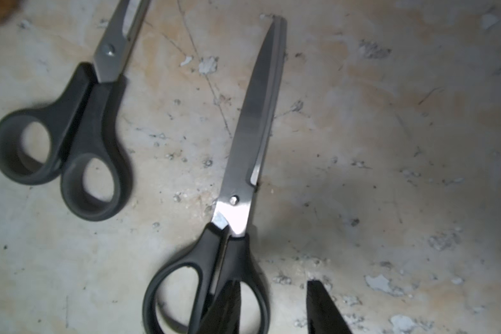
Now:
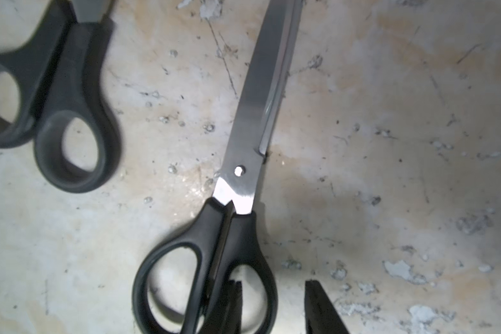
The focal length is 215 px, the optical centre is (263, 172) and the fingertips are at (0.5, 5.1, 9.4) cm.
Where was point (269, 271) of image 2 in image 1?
[263, 286]
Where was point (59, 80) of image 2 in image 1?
[82, 129]
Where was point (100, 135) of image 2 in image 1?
[115, 171]
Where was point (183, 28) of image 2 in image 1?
[185, 82]
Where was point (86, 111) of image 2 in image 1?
[104, 153]
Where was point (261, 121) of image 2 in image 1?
[252, 156]
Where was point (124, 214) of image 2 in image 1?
[135, 238]
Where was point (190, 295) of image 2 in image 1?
[193, 309]
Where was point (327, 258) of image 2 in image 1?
[313, 273]
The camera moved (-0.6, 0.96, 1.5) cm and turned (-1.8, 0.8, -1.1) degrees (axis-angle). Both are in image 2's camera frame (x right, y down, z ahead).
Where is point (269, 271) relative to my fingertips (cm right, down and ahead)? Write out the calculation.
Same point in image 1: (263, 286)
Lens distortion: small
With the camera's turn undone = (263, 286) rotated by (1.8, -0.8, 1.1) degrees = (258, 277)
Disparity in x = 258 - 269 = -11 px
Pixels from centre = 258 - 263 = -5 px
Depth = (focal length * move right - pixels from centre * move ahead) / disparity = (215 * (-0.6) - (-5) * 1.5) / (-11) = (-129 - (-7.5)) / (-11) = -121.5 / (-11) = 11.0 cm
Right of the camera ~ 0.3 cm
Down from the camera ~ 4.8 cm
From the fingertips = (right, down, depth) - fingertips = (0.3, 4.8, 11.0) - (0.5, 5.1, 9.4) = (-0.2, -0.3, 1.6) cm
Between the fingers? no
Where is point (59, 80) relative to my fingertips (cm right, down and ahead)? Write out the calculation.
Same point in image 1: (82, 129)
Lens distortion: small
With the camera's turn undone = (82, 129) rotated by (1.8, -0.8, 1.1) degrees = (76, 118)
Disparity in y = 118 - 80 = 38 px
Pixels from centre = 118 - 172 = -54 px
Depth = (focal length * move down - pixels from centre * move ahead) / disparity = (215 * 0.96 - (-54) * 1.5) / 38 = (206.4 - (-81)) / 38 = 287.4 / 38 = 7.6 cm
Right of the camera ~ -7.2 cm
Down from the camera ~ -3.0 cm
From the fingertips = (right, down, depth) - fingertips = (-7.2, -3.0, 7.6) - (0.5, 5.1, 9.4) = (-7.7, -8.1, -1.8) cm
Between the fingers? no
